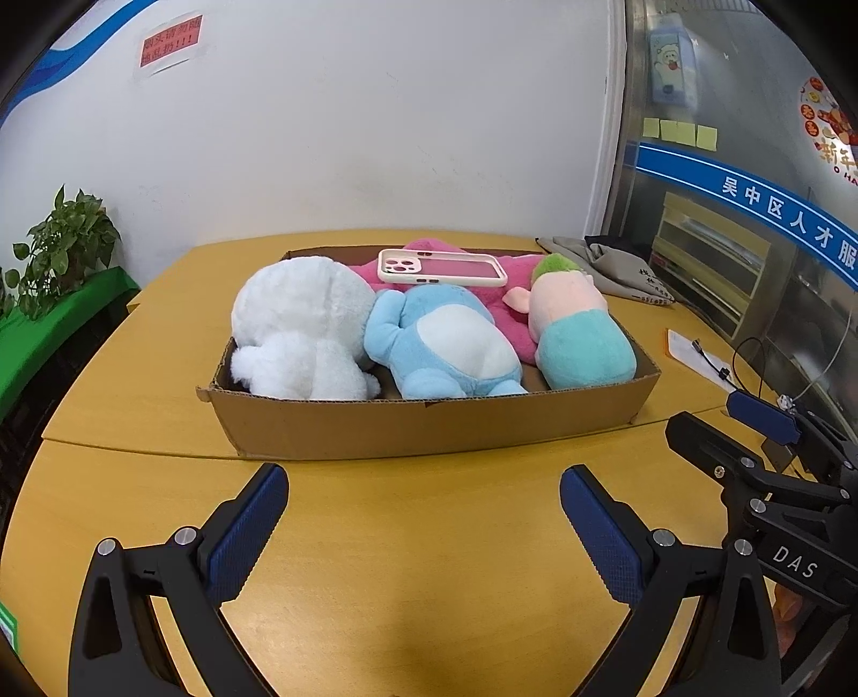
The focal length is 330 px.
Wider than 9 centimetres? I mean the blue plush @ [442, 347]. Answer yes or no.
yes

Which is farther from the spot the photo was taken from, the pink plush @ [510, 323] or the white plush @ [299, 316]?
the pink plush

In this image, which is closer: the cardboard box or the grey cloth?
the cardboard box

